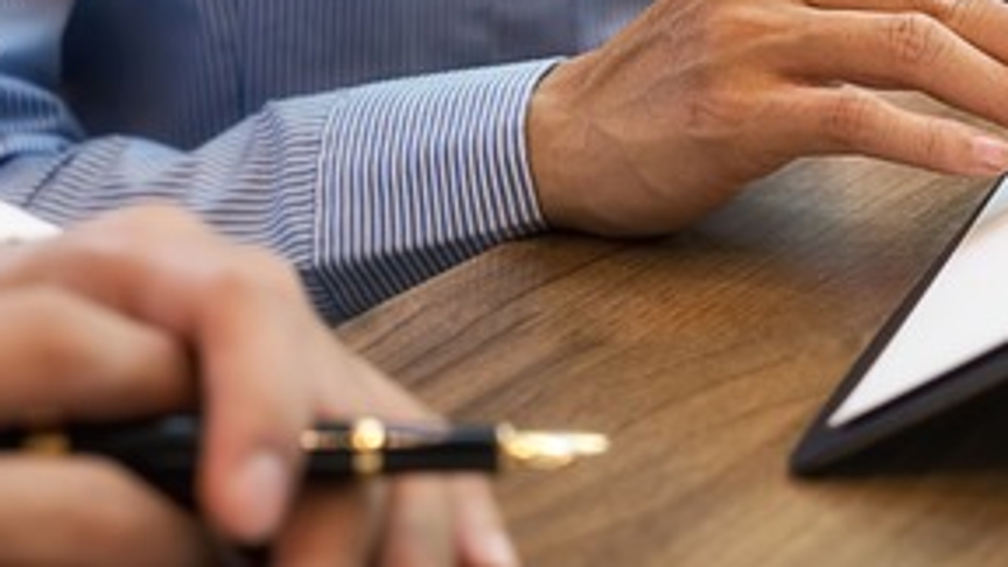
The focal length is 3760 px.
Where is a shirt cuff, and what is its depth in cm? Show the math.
Pixel: (418, 180)
Edge pixels: (306, 281), (554, 61)
Size in pixels = √((554 − 306)² + (281 − 61)²) = 332 px
Physical size ≈ 8.7 cm
Distance from the camera = focal length × physical size / size in pixels = 3760 × 8.7 / 332 = 98.5 cm
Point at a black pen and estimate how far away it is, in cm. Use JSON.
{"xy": [316, 449], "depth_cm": 73.2}
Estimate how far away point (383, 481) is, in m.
0.748
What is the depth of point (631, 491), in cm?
80.5
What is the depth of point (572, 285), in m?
0.927
